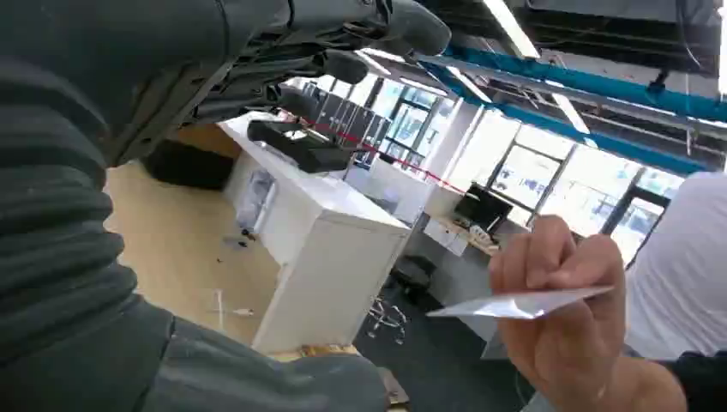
Which of point (299, 161) and point (267, 180) is at the greater distance from the camera? point (267, 180)
Taking depth into account, what's the distance between point (299, 161) and point (267, 180)? Report lengths in m. Just the number. 0.220
